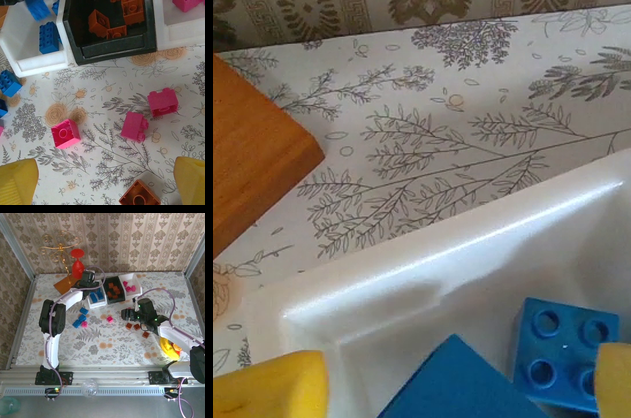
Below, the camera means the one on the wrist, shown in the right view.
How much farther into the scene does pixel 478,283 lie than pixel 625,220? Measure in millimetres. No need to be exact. 30 millimeters more distance.
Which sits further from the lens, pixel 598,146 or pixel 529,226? Pixel 598,146 is farther.
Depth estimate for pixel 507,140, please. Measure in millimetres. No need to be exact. The depth is 224 millimeters.
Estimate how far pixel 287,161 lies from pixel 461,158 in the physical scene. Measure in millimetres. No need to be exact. Somewhere around 82 millimeters.
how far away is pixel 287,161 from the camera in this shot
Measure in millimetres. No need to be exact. Roughly 210 millimeters from the viewpoint.
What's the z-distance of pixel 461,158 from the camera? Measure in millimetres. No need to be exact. About 222 millimeters from the camera.
